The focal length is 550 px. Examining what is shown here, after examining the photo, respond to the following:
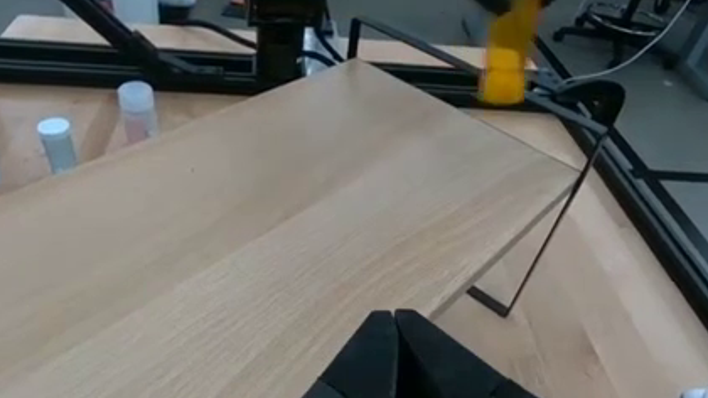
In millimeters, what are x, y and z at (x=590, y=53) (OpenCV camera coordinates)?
(1315, -805, 3119)

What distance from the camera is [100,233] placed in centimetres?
25.7

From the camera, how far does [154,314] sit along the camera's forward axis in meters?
0.226

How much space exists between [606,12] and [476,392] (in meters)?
3.739

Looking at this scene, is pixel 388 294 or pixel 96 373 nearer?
pixel 96 373

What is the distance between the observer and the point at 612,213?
22.73 inches

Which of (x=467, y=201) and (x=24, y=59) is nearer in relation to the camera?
(x=467, y=201)

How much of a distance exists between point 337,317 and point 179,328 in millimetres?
68

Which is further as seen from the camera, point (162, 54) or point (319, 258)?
point (162, 54)

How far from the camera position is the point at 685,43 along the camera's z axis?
315.2 cm

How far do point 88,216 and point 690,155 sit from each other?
105.31 inches

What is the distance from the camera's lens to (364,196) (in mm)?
308

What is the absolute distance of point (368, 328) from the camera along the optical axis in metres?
0.094

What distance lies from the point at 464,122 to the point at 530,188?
0.076 metres

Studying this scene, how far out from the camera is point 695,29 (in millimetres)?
3076

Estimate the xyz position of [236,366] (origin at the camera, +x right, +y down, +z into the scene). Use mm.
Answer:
(-47, 67, 212)

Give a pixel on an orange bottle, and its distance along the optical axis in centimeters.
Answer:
[513,36], 27.5 centimeters

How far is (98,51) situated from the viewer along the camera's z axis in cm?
65.1
